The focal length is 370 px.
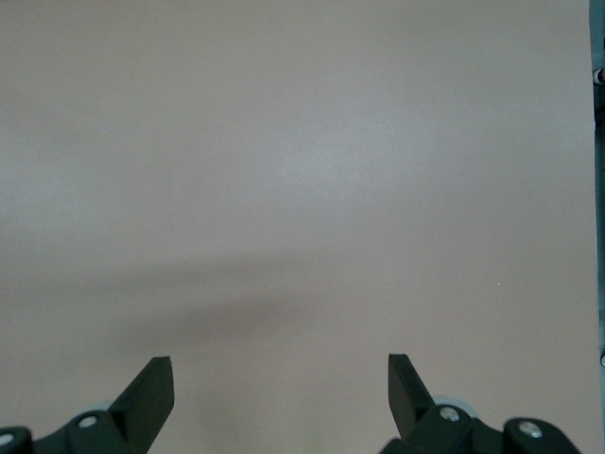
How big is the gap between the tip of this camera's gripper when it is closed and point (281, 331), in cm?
51.5

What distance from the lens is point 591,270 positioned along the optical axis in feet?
2.200

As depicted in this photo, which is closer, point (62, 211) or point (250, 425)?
point (62, 211)

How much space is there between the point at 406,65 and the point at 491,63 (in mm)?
149

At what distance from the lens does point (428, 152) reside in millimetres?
642

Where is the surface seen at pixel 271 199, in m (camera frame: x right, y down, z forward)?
(-0.058, -0.051, 0.641)

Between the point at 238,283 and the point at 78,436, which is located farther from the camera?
the point at 238,283

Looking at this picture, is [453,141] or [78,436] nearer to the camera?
[78,436]

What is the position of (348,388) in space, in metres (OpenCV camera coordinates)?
(0.080, 0.296, 0.676)

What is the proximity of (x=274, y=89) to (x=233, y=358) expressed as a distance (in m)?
0.483

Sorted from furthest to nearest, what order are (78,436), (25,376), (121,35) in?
1. (25,376)
2. (121,35)
3. (78,436)

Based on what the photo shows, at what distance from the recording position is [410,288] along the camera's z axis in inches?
26.09

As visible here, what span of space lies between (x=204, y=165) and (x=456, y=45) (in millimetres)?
482

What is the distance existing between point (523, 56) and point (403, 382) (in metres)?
0.710

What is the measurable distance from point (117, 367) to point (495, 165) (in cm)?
77.0

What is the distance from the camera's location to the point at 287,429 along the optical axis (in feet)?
2.228

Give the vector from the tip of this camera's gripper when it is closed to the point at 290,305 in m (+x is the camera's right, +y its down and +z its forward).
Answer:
(-0.015, 0.080, 0.495)

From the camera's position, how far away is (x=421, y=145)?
64.1 centimetres

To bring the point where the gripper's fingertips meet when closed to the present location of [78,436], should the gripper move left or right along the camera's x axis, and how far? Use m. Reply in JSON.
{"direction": "left", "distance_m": 0.050}

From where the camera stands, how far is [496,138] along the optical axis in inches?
25.35

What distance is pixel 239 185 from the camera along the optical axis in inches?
25.09

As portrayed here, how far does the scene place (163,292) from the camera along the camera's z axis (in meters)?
0.649

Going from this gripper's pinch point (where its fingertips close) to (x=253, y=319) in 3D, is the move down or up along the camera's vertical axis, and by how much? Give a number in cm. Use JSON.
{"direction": "down", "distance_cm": 10.4}

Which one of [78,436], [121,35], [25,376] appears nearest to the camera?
[78,436]

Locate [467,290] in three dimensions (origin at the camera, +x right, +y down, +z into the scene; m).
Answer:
(0.297, 0.114, 0.666)

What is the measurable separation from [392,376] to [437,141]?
578 mm

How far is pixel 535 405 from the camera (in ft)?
2.264
